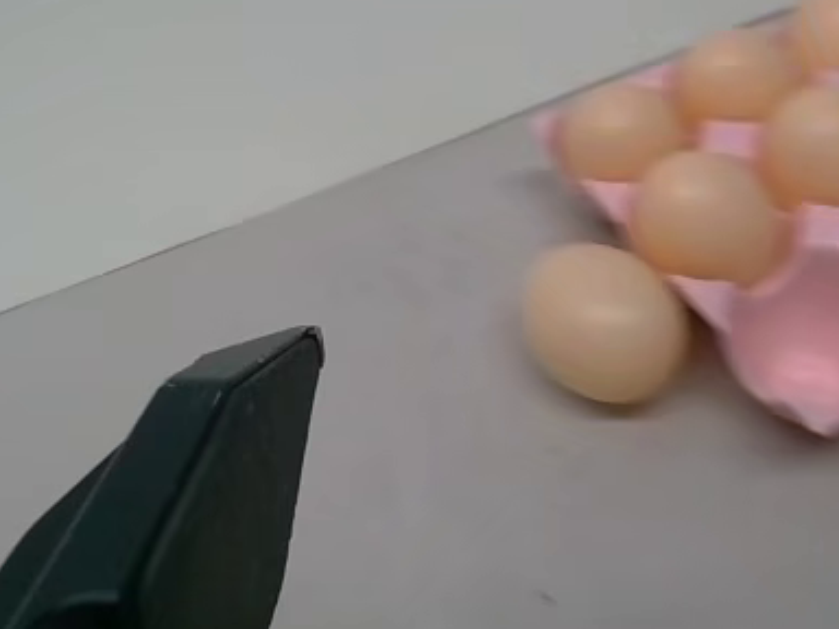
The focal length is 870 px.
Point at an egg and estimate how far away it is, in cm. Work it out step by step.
Position in the image: (601, 319)
Edges: (525, 324), (687, 324)
Size in the image = 687 - 525 = 162 px
Real size ~ 4.3 cm
Depth = focal length * real size / size in the image = 870 * 4.3 / 162 = 23.1 cm
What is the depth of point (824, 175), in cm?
24.3
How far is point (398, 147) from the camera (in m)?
0.313
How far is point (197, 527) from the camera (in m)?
0.067
